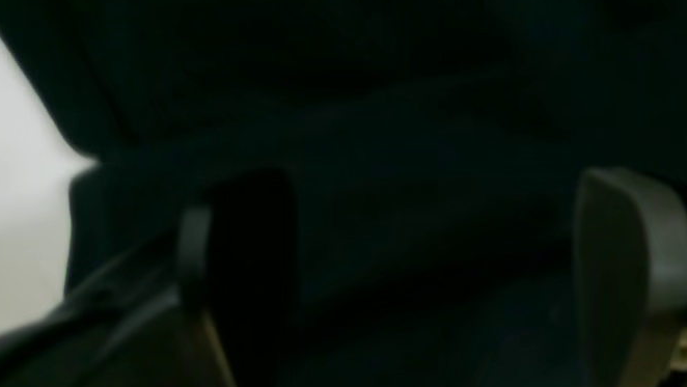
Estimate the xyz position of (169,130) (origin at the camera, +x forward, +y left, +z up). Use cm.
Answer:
(19.2, 5.2, 1.9)

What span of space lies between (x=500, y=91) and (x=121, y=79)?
0.117 meters

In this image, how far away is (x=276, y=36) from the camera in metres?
0.168

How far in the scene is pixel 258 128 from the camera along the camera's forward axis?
17.9cm

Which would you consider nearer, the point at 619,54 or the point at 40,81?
the point at 619,54

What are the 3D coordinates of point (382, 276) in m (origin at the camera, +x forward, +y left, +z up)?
(0.177, -0.013, -0.026)

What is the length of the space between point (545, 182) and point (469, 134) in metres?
0.025

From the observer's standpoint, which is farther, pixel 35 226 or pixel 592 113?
pixel 35 226

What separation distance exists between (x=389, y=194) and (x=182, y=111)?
7.0 centimetres

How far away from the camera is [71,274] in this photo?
217 mm

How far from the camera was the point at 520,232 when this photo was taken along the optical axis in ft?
0.527

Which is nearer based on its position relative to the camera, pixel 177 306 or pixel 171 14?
pixel 177 306

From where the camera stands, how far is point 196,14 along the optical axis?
174 millimetres

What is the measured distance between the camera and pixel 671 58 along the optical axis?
135 mm

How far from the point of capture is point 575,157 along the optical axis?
14.9cm

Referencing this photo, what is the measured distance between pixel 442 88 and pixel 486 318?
0.071 metres

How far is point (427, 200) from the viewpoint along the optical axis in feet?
0.541

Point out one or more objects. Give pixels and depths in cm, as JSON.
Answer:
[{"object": "t-shirt", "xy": [439, 71], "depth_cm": 15.7}]
